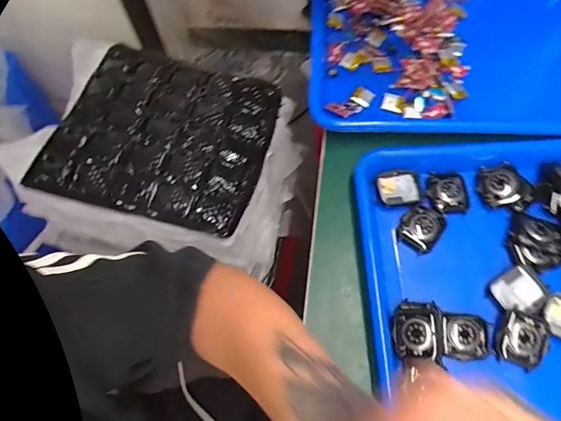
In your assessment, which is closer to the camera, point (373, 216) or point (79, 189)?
point (373, 216)

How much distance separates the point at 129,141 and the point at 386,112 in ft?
1.11

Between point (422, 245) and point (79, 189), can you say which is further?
point (79, 189)

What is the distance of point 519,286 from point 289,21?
62.90 inches

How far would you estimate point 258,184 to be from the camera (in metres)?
0.55

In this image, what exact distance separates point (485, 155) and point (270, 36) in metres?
1.20

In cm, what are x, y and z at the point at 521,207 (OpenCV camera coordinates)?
(23.2, -0.3, 39.4)

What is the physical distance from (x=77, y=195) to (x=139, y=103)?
161 millimetres

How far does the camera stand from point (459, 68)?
0.46 meters

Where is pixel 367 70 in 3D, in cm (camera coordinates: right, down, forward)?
(10.2, -16.3, 47.6)

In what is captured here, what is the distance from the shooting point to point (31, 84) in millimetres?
1288

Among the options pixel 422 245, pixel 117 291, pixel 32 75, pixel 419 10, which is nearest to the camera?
pixel 117 291

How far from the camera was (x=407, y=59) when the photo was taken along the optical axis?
472mm

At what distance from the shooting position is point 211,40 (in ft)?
4.62

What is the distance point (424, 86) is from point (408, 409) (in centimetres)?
40.3

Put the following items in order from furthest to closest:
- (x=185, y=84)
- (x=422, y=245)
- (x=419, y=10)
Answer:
(x=185, y=84) → (x=419, y=10) → (x=422, y=245)

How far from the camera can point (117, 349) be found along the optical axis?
0.31m

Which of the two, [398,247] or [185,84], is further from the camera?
[185,84]

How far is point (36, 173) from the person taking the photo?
54.6 centimetres

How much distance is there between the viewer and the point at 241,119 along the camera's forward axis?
0.58 m

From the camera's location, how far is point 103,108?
0.59 metres

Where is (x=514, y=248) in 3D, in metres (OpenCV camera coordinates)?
(0.217, 0.035, 0.380)

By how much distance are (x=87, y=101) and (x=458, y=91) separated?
0.52 metres
